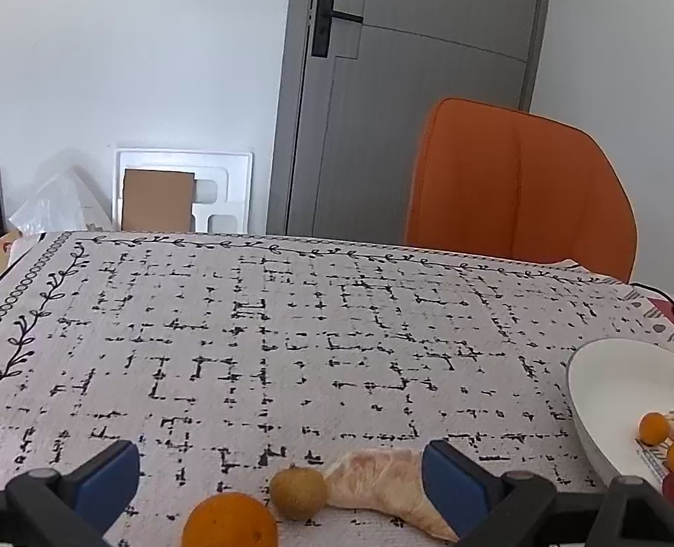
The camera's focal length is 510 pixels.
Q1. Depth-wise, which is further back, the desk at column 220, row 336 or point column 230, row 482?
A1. the desk at column 220, row 336

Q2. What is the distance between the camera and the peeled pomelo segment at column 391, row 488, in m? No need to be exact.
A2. 0.22 m

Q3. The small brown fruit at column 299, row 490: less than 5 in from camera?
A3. nope

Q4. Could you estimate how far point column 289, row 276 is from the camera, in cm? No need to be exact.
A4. 43 cm

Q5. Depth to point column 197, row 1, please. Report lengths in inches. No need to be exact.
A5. 54 in

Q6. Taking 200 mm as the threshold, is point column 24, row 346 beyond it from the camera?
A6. yep

